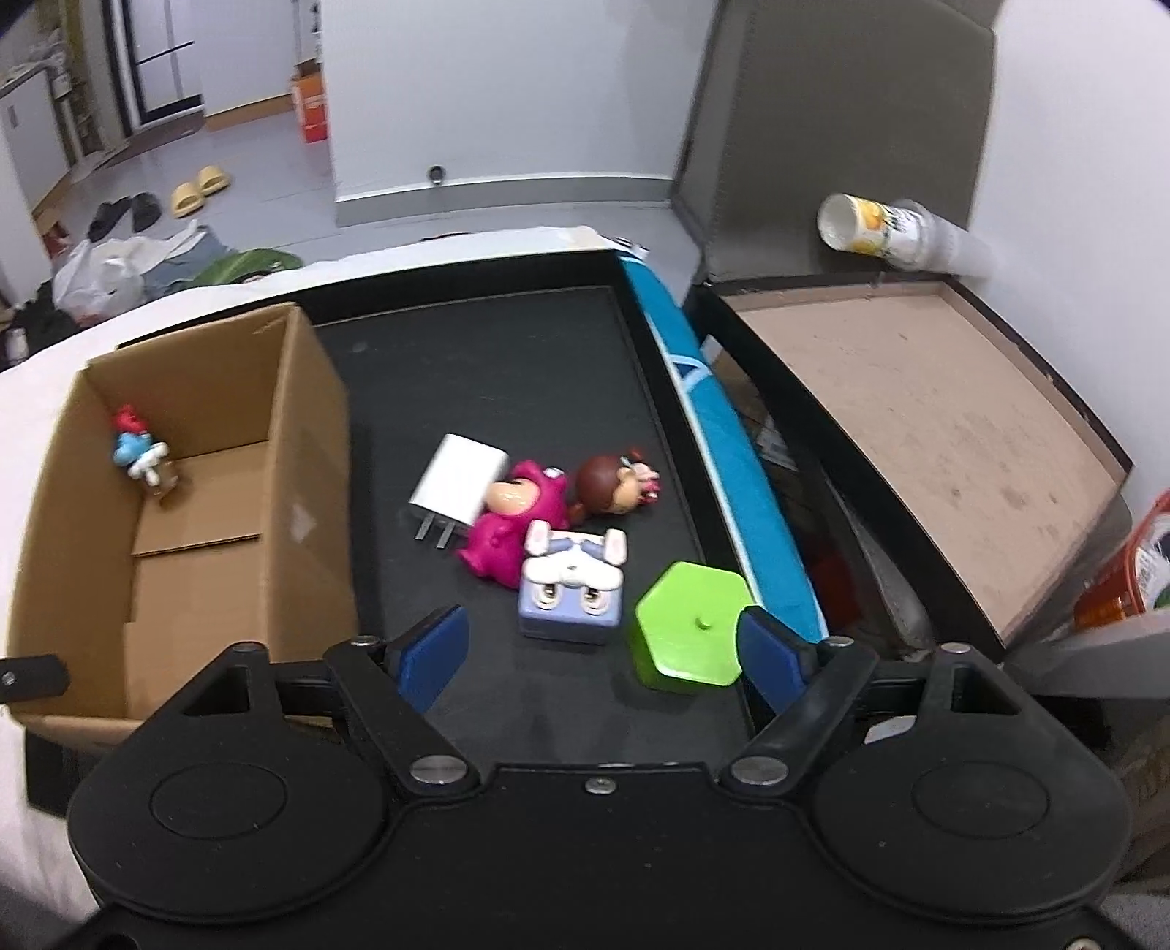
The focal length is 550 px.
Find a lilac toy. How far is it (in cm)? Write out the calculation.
Position in the image: (575, 589)
Opposite edges: (521, 577), (622, 589)
Span in the image = √((622 - 521)² + (589 - 577)²) = 102 px
True span ≈ 4.4 cm
Depth = focal length · true span / span in the image = 550 · 4.4 / 102 = 23.7 cm
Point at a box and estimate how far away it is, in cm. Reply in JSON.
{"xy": [308, 505], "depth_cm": 20.5}
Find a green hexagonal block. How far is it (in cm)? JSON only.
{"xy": [692, 633], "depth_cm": 22.2}
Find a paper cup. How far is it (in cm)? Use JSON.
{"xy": [878, 223], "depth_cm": 46.7}
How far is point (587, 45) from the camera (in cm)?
98.3
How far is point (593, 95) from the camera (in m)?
1.107
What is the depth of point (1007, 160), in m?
0.467
